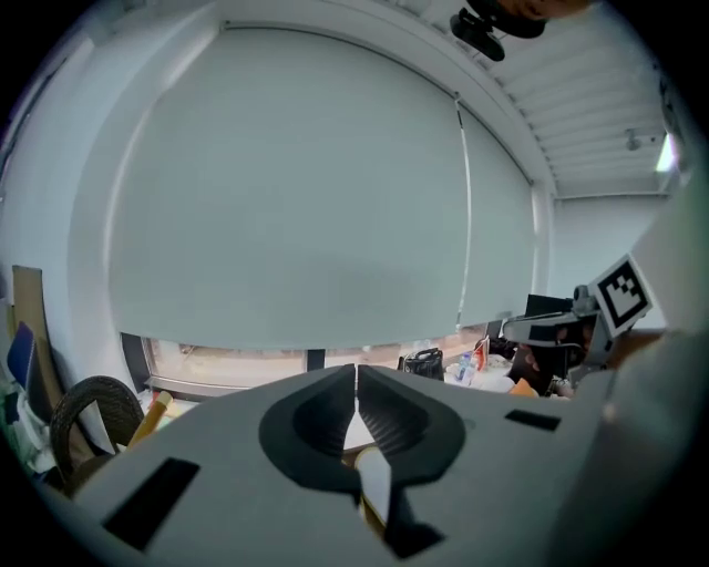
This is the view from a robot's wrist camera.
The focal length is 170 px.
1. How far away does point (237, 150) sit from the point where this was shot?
44.3cm
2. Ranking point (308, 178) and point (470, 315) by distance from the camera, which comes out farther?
point (470, 315)
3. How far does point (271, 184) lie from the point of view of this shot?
50.9cm
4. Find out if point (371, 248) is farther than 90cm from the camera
no
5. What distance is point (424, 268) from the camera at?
78.0cm
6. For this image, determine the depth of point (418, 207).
73.4cm
